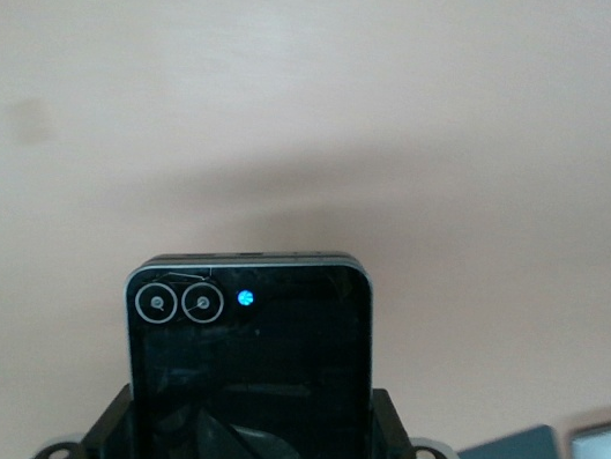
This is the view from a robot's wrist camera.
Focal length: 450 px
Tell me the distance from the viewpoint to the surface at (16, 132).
12.1 inches.
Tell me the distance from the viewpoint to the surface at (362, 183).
13.3 inches.
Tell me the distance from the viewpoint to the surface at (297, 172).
13.0 inches.
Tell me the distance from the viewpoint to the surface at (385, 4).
12.1 inches.
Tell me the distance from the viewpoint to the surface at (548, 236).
14.2 inches.
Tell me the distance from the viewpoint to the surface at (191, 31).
11.8 inches.
